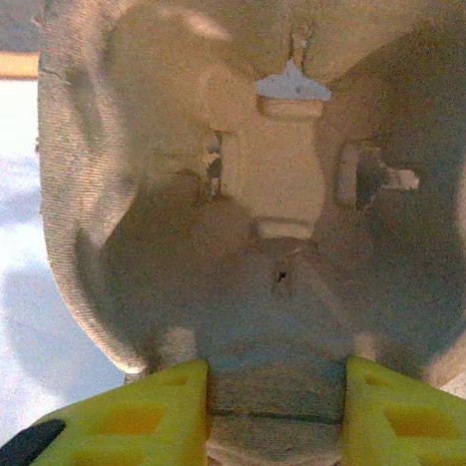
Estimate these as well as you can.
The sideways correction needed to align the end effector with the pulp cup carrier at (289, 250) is 0.4 cm to the right.
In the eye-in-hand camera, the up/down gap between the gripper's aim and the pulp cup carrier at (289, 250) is 1.6 cm up.
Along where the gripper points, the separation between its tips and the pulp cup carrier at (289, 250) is 3.7 cm.
